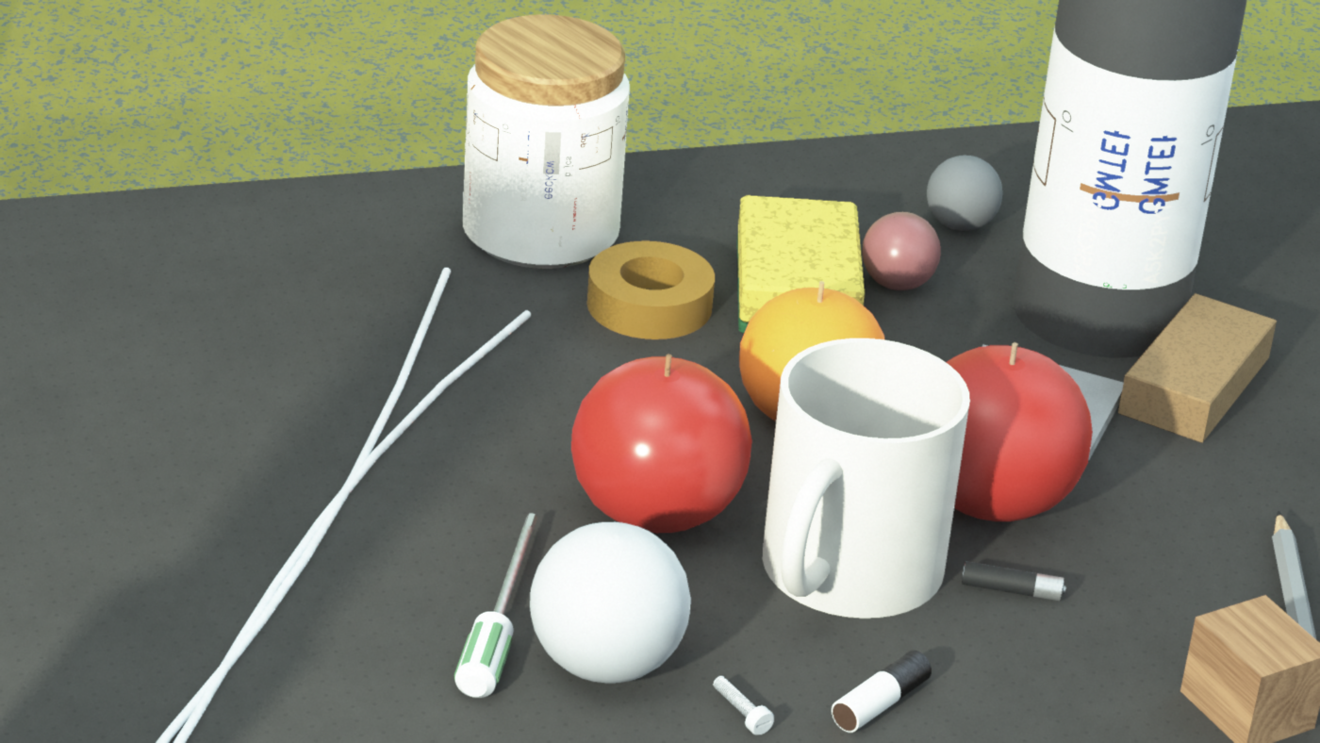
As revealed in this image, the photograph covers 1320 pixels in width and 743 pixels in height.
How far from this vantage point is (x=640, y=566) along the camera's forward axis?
4.087 ft

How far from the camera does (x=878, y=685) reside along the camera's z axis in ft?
4.163

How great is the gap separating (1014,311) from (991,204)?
0.239 feet

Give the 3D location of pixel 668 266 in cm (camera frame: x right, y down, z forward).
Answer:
(0.4, -5.3, 153.8)

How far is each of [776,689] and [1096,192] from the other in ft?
1.095

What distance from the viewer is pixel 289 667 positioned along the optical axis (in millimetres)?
1275

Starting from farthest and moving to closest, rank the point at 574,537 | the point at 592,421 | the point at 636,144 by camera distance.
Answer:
the point at 636,144 > the point at 592,421 > the point at 574,537

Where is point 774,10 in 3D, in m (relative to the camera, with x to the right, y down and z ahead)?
(0.122, -0.384, 3.258)

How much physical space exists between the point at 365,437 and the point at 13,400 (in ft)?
0.542

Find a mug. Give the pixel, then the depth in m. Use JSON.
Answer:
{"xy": [864, 491], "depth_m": 1.294}

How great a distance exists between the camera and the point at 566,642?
1248 millimetres

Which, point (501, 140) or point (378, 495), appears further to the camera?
point (501, 140)

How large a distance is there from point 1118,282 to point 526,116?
11.87 inches

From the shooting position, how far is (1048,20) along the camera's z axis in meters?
3.284

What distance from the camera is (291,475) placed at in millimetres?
1390

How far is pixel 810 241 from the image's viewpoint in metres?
1.544

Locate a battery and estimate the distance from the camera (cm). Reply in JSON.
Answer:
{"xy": [881, 691], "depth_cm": 126.7}

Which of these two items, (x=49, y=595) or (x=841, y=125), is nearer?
(x=49, y=595)

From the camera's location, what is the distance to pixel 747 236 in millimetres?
1544
